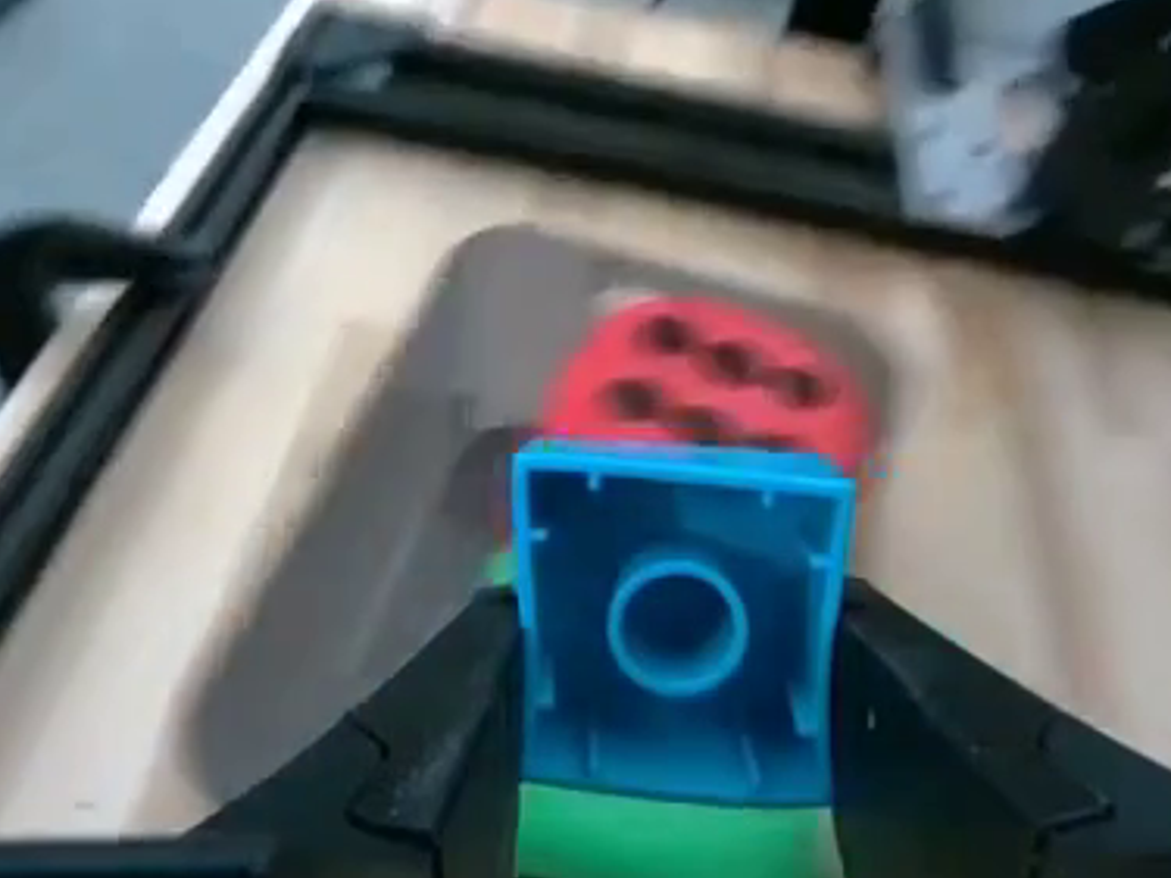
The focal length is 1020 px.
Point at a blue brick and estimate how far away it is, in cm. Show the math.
Pixel: (682, 545)
Edge pixels: (665, 796), (685, 447)
Span in the image = sqrt((685 - 665)^2 + (796 - 447)^2) = 350 px
True span ≈ 3.5 cm
Distance = focal length * true span / span in the image = 1020 * 3.5 / 350 = 10.2 cm
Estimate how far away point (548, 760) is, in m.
0.101
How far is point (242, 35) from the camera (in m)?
2.196
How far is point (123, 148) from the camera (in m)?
1.890
